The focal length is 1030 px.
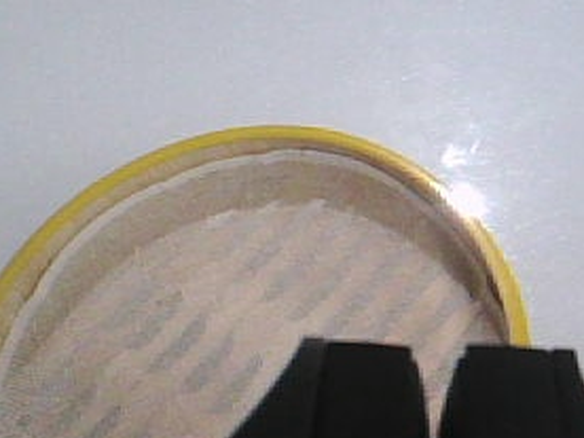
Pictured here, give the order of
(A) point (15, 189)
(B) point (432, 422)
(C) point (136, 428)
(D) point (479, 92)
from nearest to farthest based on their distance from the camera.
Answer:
(B) point (432, 422) → (C) point (136, 428) → (D) point (479, 92) → (A) point (15, 189)

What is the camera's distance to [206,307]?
17.90 inches

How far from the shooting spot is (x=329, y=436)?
0.315 ft

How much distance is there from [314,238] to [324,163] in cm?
3.3

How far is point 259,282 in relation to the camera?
0.45 meters

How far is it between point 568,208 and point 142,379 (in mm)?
199

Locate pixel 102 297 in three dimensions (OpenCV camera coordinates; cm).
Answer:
(-8.0, 3.3, 46.4)

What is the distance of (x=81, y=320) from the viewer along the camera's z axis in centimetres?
46.2

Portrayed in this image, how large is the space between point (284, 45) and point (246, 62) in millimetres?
21

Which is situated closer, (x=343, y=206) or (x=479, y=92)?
(x=343, y=206)

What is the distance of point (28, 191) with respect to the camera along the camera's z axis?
0.53 metres

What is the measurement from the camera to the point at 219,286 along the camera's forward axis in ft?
1.50

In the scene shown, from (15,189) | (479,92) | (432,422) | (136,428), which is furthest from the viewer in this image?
(15,189)

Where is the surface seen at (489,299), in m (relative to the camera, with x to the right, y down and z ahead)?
(0.080, 0.033, 0.414)

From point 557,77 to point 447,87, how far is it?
5.4 cm

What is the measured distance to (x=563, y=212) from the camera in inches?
18.09

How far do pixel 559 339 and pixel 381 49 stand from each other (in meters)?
0.18

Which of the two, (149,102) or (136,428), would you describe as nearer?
(136,428)

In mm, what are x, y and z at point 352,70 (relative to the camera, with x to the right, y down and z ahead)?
(30, -75, 522)

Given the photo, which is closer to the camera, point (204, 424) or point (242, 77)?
point (204, 424)

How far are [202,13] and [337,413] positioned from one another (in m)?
0.48

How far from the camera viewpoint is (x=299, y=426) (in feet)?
0.31

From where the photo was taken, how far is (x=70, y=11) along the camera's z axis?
57.9 centimetres
